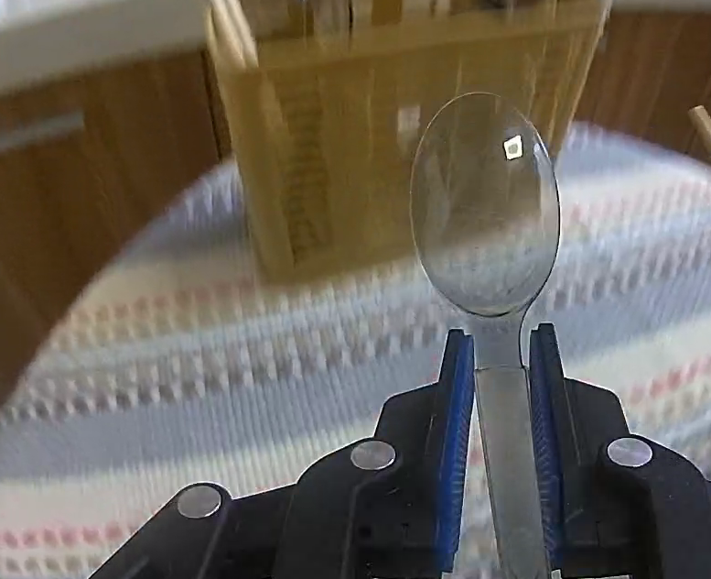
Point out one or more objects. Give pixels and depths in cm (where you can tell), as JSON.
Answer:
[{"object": "white kitchen counter", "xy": [46, 23], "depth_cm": 31.6}, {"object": "striped tablecloth", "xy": [156, 380], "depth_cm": 28.3}, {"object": "clear plastic spoon", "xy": [487, 204]}, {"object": "bamboo utensil holder", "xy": [404, 113], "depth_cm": 23.7}]

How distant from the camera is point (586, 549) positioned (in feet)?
0.22

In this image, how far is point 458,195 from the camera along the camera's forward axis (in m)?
0.14

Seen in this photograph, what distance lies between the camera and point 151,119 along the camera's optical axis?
417 millimetres

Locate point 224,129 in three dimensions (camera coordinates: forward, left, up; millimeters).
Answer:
(452, 114, 128)

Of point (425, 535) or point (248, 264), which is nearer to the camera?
point (425, 535)

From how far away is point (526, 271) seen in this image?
0.13 meters

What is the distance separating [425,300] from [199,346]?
4.95 inches

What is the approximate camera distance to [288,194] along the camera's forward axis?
0.860ft

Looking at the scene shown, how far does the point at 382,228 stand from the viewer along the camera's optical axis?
297 millimetres

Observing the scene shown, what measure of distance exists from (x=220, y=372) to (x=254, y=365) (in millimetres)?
18

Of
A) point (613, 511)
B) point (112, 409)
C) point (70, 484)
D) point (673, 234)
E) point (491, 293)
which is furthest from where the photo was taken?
point (673, 234)

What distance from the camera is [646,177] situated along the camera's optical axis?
0.35 metres

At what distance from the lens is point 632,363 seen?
273mm

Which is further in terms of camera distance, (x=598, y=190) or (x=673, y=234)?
(x=598, y=190)

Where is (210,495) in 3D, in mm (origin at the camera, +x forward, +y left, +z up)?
(81, 24, -31)

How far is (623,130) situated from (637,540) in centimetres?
64.0

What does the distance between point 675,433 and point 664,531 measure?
227mm
